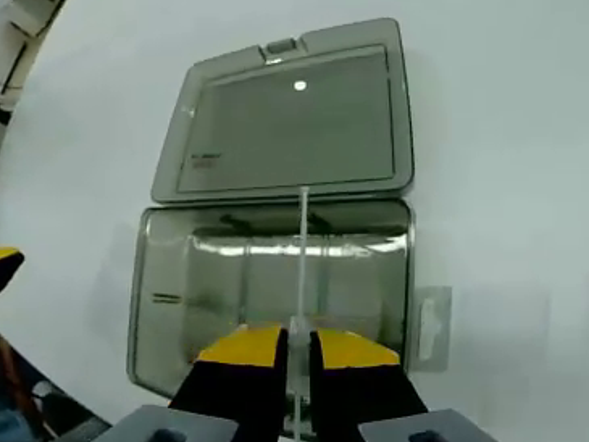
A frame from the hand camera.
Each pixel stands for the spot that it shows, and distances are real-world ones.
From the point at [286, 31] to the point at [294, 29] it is 0.7 cm.
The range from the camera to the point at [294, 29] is 24.6 cm.
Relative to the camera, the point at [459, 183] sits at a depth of 17.5 cm.
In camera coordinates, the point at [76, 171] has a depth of 33.6 cm.
